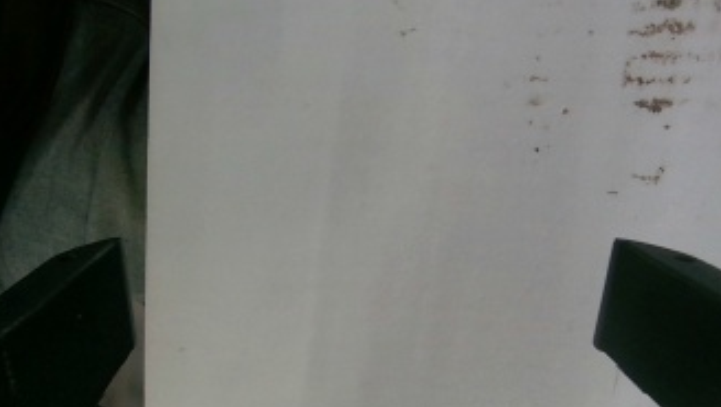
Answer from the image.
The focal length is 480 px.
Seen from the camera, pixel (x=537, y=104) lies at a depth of 0.230 meters.
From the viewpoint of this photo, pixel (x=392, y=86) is 0.227 meters away.
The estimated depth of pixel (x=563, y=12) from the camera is 0.228 meters.
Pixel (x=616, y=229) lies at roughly 0.235 meters from the camera.
